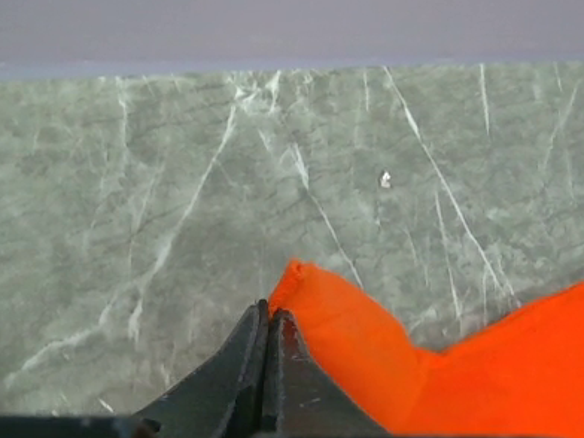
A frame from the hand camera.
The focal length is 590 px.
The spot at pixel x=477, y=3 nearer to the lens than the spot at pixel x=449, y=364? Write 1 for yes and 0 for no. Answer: 0
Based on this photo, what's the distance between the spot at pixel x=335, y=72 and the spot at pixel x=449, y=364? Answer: Looks like 215 millimetres.
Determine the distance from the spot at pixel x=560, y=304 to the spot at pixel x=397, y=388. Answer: 152 millimetres or so.
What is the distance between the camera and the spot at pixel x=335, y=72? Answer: It's 422 millimetres away.
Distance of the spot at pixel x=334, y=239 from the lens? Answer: Maybe 368 millimetres.
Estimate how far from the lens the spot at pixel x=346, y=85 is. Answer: Around 420 millimetres.
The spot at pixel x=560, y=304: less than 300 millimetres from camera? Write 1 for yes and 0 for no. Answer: 0
